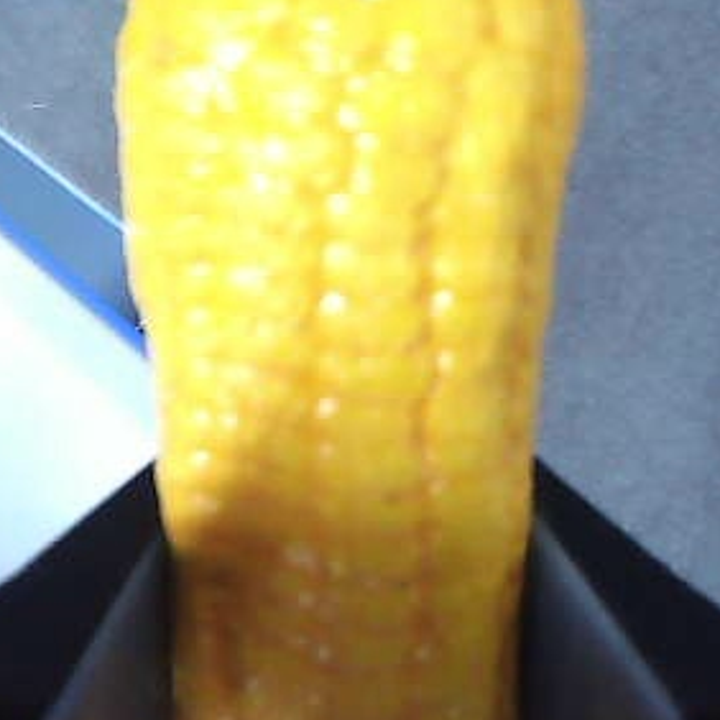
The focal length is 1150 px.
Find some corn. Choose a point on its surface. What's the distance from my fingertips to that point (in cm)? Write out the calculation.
Where the fingertips would meet: at (369, 527), depth ≈ 12.3 cm
Corn: at (353, 284), depth ≈ 9.0 cm
Ahead = object depth - fingertip depth = 9.0 - 12.3 = -3.3 cm
Right of the fingertips ≈ -0.1 cm
Down from the fingertips ≈ -2.7 cm
Distance = √(ahead² + right² + down²) = √((-3.3)² + (-0.1)² + (-2.7)²) = 4.3 cm
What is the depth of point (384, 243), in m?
0.090
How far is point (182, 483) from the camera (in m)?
0.101
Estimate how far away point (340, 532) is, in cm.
9.5
